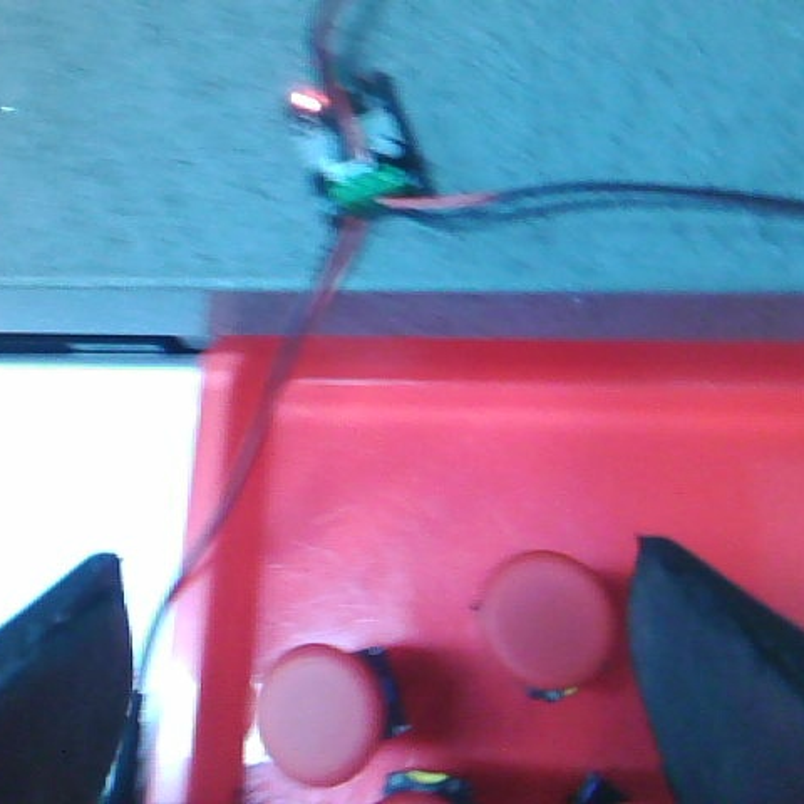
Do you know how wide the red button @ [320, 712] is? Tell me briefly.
Just about 0.035 m.
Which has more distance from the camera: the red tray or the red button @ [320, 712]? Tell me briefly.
The red tray is further away.
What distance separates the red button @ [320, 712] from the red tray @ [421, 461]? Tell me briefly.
Straight line: 0.118 m.
